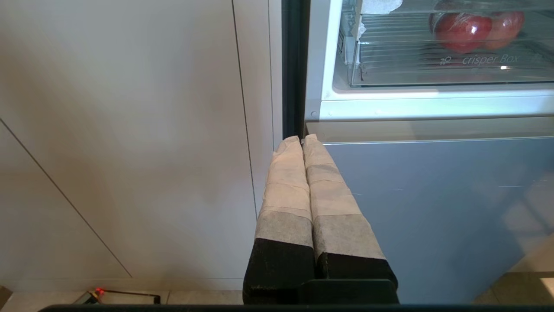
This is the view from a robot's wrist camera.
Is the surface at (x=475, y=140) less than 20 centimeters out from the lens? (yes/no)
no
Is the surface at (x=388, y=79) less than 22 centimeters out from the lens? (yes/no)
no
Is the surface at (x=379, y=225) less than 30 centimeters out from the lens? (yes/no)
no
